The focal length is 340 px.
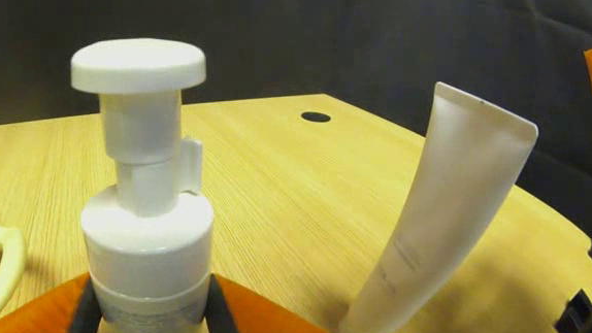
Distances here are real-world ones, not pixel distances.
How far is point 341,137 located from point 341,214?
220 millimetres

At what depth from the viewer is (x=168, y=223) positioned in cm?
9.4

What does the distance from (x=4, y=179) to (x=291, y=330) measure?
16.77 inches

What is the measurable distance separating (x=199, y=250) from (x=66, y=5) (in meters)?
0.505

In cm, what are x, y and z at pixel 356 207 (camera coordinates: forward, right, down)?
(35.1, 6.7, 4.9)

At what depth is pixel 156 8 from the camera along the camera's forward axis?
0.450 meters

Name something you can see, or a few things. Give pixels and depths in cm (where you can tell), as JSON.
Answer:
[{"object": "tube", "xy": [439, 217]}, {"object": "pump bottle", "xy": [143, 254], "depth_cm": 8.6}]

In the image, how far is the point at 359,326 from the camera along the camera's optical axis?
0.631 feet

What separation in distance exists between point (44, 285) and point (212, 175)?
236mm

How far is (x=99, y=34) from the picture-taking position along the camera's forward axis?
16.54 inches

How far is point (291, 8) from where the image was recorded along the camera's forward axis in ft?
1.967

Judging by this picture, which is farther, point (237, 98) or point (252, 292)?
point (237, 98)

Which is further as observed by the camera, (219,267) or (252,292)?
(219,267)

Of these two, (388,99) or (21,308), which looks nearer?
(21,308)

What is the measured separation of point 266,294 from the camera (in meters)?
0.236

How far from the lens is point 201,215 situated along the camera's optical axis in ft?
0.337

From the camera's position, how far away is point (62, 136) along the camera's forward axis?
42.5 cm

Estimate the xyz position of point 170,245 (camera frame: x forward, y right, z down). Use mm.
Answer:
(90, -35, 27)
